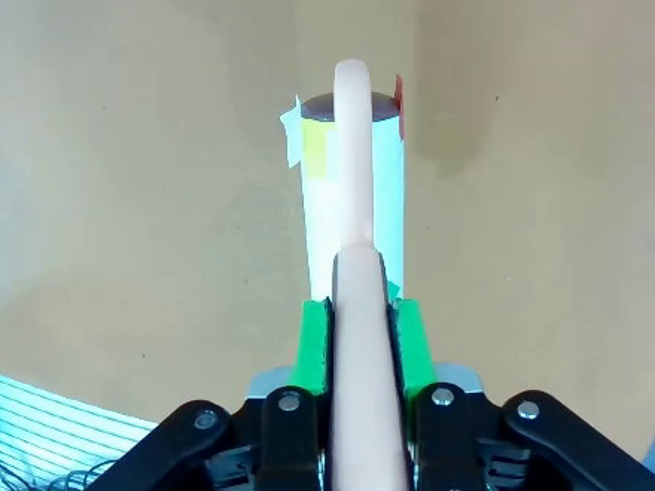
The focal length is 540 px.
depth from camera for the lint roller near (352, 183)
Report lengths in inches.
6.9 inches.
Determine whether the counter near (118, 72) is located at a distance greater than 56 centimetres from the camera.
No.
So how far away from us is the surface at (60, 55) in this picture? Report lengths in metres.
0.371 metres.
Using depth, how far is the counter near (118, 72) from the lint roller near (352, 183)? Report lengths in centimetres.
27.4 centimetres.
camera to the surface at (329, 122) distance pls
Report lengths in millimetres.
183 millimetres.
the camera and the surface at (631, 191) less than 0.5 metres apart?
Yes.
